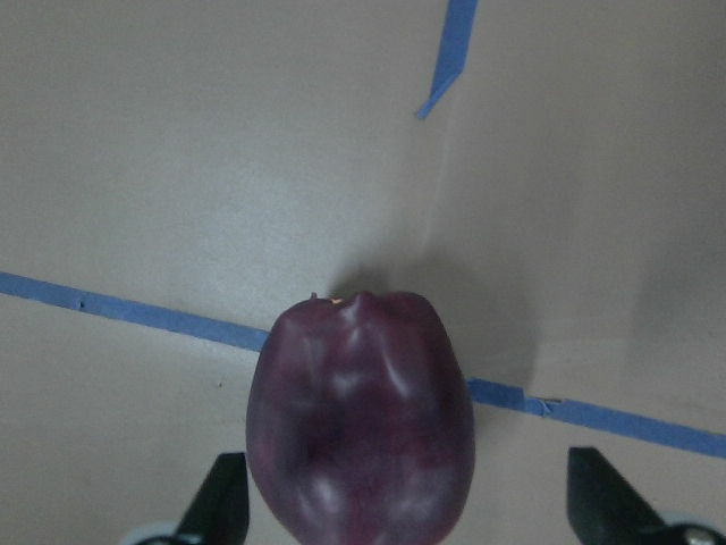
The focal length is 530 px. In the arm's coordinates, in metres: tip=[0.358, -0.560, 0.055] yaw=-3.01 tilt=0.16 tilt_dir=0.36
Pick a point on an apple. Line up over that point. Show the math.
Apple: pixel (360, 427)
Spot straight below the gripper: (404, 462)
Gap right in the image ≈ -0.013 m
Gap up in the image ≈ 0.012 m
Image right, in the arm's axes = (cos(yaw), sin(yaw)) = (cos(-3.01), sin(-3.01)) = (-0.991, -0.131)
Image up, in the arm's axes = (-sin(yaw), cos(yaw)) = (0.131, -0.991)
Move = gap right × image right + gap up × image up = -0.013 × (-0.991, -0.131) + 0.012 × (0.131, -0.991) = (0.014, -0.010) m
Target = tip + move = (0.358, -0.560) + (0.014, -0.010) = (0.372, -0.570) m
Distance to move = √(0.014² + (-0.010)²) = 0.017 m
Already lined up (within 0.02 m)? 0.017 < 0.02, so yes
